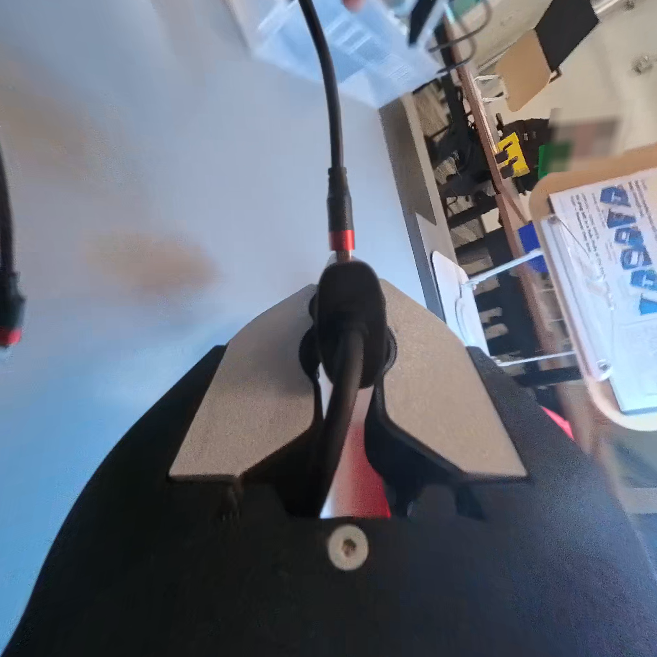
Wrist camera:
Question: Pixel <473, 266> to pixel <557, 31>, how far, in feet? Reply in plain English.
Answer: ~5 ft

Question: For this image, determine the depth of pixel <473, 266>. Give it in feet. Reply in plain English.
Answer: Somewhere near 9 ft.

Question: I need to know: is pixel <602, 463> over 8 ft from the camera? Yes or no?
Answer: no

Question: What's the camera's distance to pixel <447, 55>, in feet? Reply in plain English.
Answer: It's roughly 5 ft from the lens.

